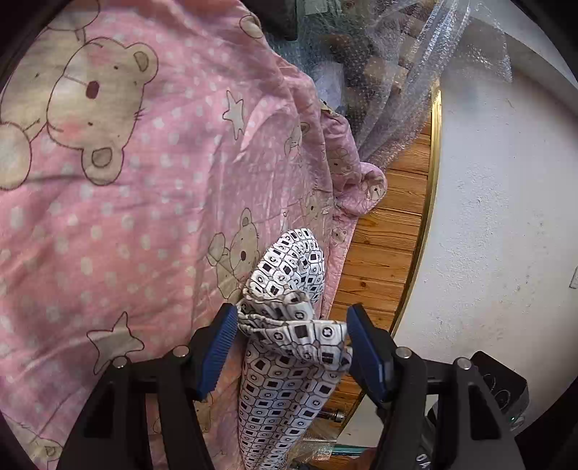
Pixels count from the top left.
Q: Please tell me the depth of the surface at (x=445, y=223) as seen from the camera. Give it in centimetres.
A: Around 41.4 centimetres.
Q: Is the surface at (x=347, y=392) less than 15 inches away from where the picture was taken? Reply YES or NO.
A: NO.
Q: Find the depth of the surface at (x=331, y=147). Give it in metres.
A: Around 0.297 metres.
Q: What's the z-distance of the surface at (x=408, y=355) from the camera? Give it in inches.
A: Around 2.7 inches.
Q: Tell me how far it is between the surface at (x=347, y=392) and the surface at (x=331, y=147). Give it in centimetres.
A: Around 85.1 centimetres.
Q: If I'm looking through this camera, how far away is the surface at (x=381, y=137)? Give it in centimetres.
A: Around 34.1 centimetres.
